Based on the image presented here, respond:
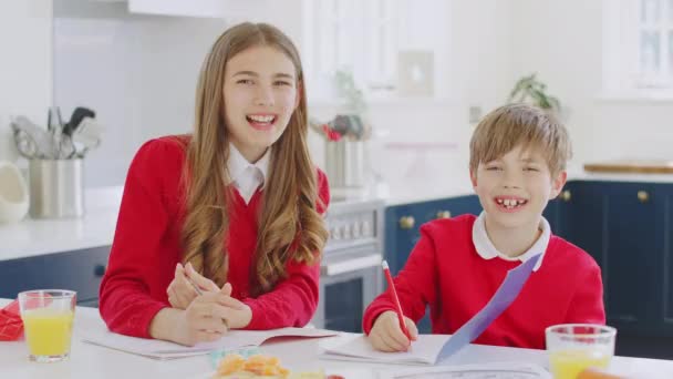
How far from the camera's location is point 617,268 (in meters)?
5.11

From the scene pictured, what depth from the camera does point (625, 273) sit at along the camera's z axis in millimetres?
5090

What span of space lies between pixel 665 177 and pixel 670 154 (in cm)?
67

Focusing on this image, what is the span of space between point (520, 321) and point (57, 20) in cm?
208

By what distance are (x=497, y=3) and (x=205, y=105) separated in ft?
13.2

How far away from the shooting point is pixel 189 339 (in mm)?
1806

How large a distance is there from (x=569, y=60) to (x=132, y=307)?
14.2ft

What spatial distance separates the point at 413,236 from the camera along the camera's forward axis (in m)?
4.38

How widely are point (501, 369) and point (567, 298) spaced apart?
1.60 feet

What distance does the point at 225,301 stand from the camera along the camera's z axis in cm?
187

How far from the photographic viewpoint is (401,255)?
4.34m

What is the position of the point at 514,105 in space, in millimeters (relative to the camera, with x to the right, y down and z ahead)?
(327, -154, 2168)

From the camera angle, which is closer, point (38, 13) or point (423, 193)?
point (38, 13)

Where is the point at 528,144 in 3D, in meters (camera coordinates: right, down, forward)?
(0.34, -0.08, 2.09)

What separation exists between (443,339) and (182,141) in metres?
0.65

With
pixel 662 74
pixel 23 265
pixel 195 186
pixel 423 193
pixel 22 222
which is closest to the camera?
pixel 195 186

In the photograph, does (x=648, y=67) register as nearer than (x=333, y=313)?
No

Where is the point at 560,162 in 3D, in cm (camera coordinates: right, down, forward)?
(41, -5, 213)

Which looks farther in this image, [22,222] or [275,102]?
[22,222]

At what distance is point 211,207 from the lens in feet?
6.82

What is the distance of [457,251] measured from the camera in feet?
7.16

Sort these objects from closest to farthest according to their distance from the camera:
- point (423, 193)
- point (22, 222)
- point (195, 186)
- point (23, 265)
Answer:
point (195, 186) < point (23, 265) < point (22, 222) < point (423, 193)

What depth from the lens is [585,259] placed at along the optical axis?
212 cm
